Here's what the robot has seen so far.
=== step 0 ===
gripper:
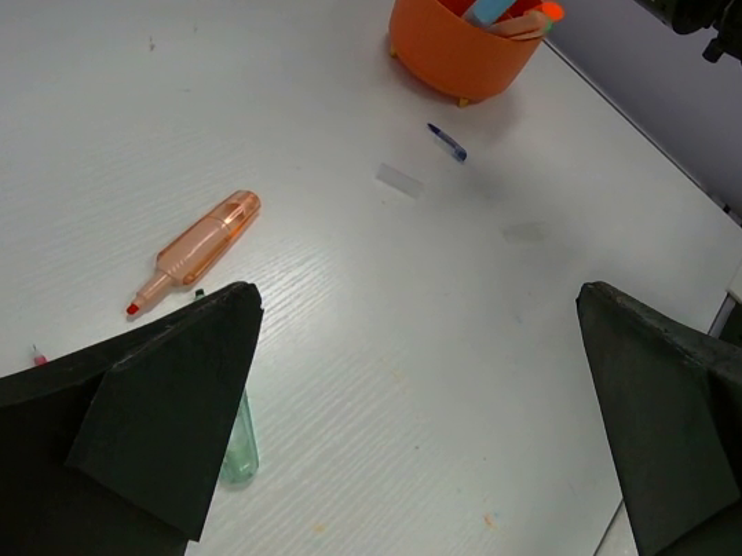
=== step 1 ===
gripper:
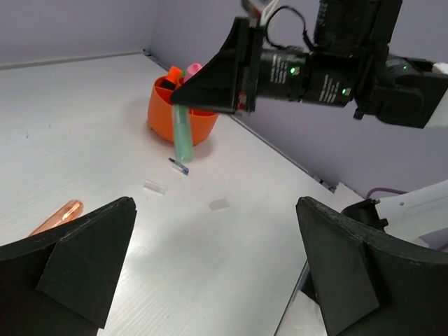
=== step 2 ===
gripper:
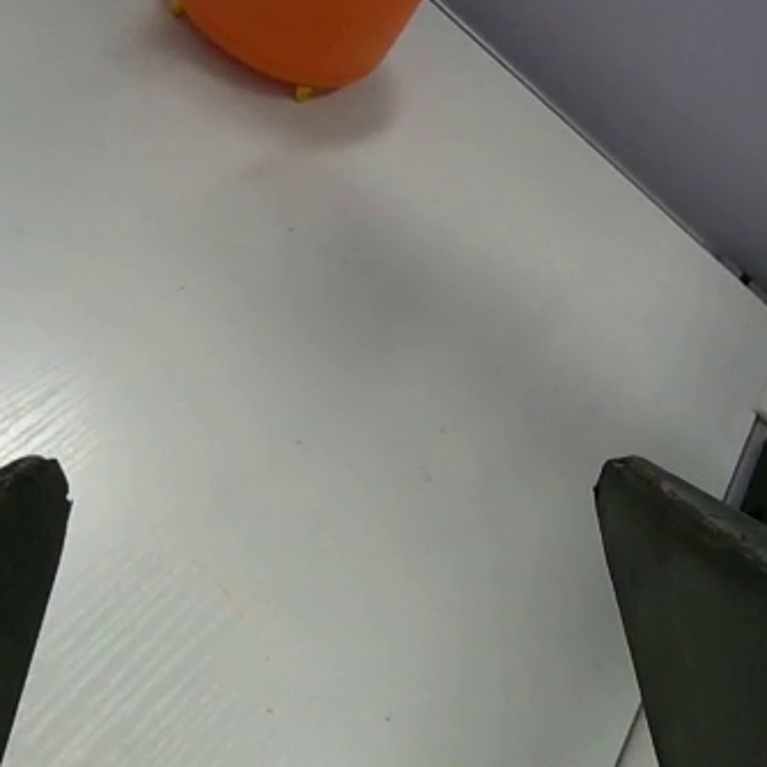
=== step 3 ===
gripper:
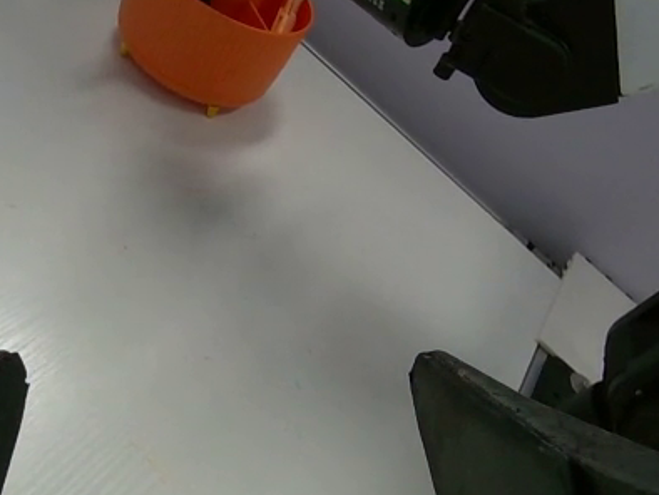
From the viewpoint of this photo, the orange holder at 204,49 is 49.6 cm away.
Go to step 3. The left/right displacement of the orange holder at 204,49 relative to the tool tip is 2.1 cm left.
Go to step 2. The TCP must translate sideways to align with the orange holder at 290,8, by 3.3 cm left.
